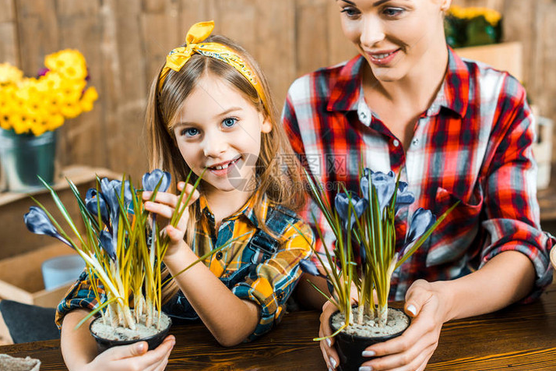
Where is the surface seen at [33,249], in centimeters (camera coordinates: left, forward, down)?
(103, 269, 27)

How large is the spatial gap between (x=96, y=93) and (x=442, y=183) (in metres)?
1.82

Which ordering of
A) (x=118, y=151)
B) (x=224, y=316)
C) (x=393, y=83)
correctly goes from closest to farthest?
(x=224, y=316), (x=393, y=83), (x=118, y=151)

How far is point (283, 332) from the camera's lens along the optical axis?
117cm

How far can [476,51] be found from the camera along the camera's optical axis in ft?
9.34

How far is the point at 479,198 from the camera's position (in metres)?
1.52

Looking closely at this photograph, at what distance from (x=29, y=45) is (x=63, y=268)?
1.03m

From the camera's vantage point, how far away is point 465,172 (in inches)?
59.7

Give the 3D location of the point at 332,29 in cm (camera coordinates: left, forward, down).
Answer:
(-28, 320, -79)

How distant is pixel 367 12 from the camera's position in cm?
129

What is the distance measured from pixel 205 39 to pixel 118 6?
5.77ft

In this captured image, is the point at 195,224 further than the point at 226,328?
Yes

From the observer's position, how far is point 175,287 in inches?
49.1

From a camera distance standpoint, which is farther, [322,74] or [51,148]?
[51,148]

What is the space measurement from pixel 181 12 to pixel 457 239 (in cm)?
192

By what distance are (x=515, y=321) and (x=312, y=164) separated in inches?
24.3

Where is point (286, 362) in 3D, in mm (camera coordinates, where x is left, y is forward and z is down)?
(-14, 1067, 295)

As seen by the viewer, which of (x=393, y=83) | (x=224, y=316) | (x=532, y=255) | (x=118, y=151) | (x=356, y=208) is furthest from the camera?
(x=118, y=151)

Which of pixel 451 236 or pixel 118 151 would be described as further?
pixel 118 151

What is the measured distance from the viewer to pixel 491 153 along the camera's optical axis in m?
1.49

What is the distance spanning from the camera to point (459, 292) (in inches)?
45.5

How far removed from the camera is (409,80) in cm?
151

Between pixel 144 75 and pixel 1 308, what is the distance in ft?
5.27
